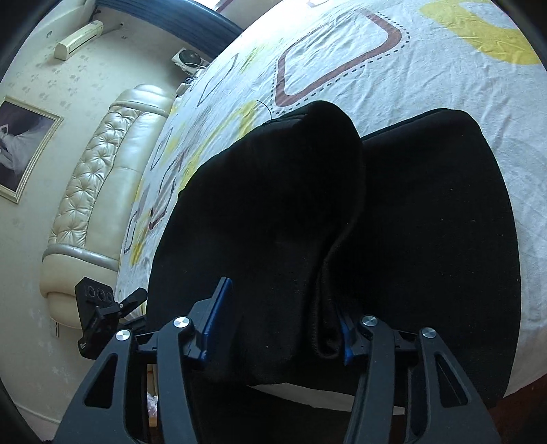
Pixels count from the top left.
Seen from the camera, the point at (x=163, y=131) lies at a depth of 122.5 centimetres.
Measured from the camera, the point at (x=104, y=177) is 96.3 centimetres away.
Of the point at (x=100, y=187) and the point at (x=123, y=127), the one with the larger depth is the point at (x=123, y=127).
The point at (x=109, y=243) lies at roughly 88.8 centimetres from the camera.
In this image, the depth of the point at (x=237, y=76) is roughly 46.3 centimetres.
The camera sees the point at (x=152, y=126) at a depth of 124.7 centimetres.
